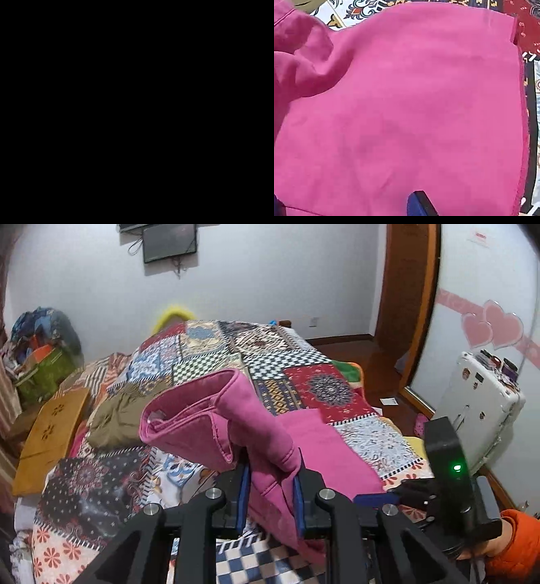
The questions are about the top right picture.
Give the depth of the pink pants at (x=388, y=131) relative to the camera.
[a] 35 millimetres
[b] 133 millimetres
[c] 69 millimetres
[b] 133 millimetres
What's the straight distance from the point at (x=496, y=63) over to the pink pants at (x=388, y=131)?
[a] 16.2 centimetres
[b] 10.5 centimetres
[b] 10.5 centimetres
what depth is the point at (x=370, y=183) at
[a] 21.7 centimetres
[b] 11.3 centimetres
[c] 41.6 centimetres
[b] 11.3 centimetres
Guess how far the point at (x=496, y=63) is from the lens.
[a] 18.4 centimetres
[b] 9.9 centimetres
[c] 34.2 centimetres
[a] 18.4 centimetres
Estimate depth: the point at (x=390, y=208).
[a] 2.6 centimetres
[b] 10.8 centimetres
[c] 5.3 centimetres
[b] 10.8 centimetres
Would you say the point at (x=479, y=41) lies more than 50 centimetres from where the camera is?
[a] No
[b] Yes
[a] No
